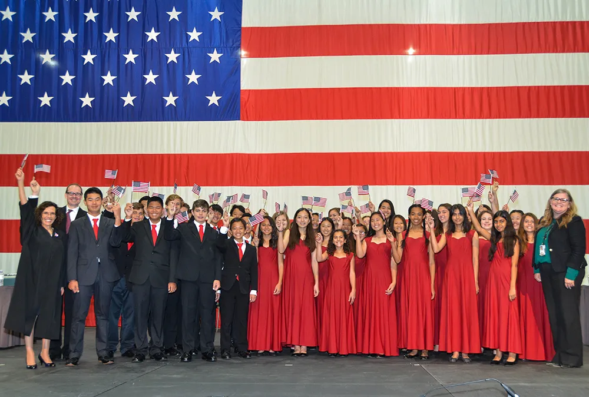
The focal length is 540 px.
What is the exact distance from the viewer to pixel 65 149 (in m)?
9.38

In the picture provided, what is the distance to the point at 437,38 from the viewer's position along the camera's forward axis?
9.29 meters

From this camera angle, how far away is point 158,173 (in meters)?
9.24

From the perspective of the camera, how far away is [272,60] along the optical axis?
9.44 meters

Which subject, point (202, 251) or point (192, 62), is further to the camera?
point (192, 62)

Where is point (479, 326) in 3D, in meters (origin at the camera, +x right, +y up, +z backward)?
(2.06, -1.42, -6.04)

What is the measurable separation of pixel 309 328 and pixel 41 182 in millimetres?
5800

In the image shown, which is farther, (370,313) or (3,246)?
(3,246)

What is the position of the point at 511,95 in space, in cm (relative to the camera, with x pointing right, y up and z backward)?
(361, 171, -906)

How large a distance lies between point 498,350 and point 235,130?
553cm

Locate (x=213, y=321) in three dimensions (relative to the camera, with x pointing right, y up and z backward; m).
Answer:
(-0.88, -1.33, -5.91)

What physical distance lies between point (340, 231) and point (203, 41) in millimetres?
4980

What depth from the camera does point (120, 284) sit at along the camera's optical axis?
20.5 feet

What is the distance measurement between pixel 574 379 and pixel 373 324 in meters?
2.07

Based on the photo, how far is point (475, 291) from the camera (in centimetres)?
591

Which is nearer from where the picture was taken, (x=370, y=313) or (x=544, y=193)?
(x=370, y=313)

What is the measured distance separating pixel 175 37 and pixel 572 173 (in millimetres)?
7081

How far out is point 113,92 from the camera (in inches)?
374

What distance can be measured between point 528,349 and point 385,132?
173 inches

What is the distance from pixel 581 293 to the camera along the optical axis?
24.3 feet

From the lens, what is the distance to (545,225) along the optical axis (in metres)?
5.82
